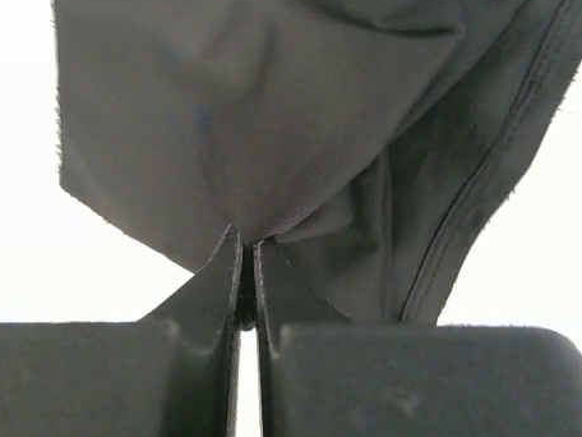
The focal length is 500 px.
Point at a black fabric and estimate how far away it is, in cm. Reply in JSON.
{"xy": [320, 55], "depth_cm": 18.7}
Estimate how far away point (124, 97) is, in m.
0.235
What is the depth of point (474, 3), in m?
0.174
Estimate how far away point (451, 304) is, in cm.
20.3
